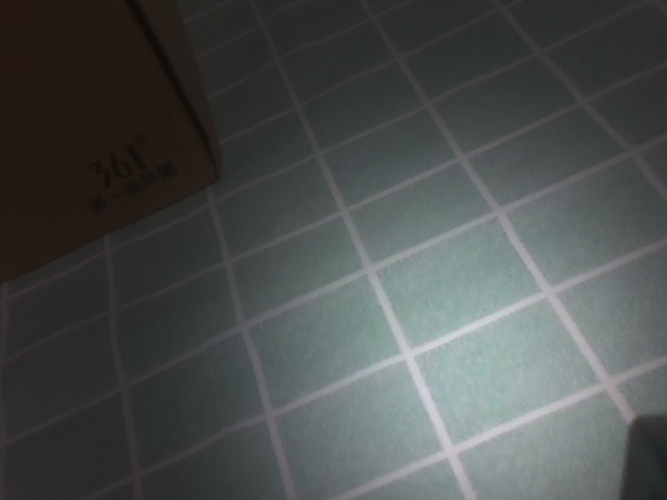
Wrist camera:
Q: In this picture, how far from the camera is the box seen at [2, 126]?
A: 336 mm.
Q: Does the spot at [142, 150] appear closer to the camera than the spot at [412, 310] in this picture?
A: No.
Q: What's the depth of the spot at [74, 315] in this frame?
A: 350 mm.
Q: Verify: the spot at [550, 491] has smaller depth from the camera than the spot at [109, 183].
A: Yes.
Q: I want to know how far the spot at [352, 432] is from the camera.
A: 255 mm.
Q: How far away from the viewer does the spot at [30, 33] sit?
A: 316 mm.
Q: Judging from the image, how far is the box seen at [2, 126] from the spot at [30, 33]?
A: 38 mm.
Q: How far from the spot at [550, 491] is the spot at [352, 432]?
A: 59 mm.
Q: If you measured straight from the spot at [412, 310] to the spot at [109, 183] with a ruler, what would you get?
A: 142 mm.
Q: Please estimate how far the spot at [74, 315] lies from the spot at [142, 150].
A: 66 mm.
